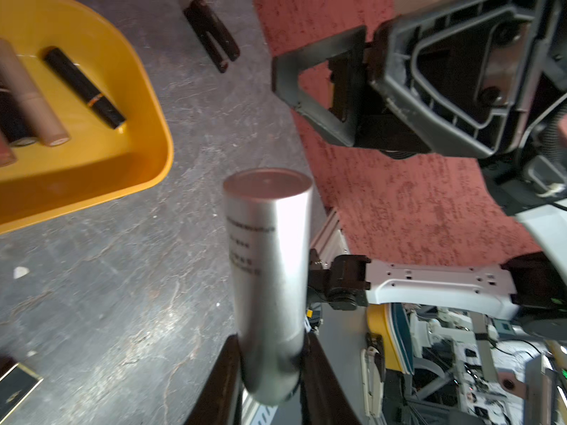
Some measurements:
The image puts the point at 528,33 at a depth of 0.096 m.
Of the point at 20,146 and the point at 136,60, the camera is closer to the point at 20,146.
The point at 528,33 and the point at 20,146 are 0.343 m apart.
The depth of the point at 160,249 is 0.293 m.
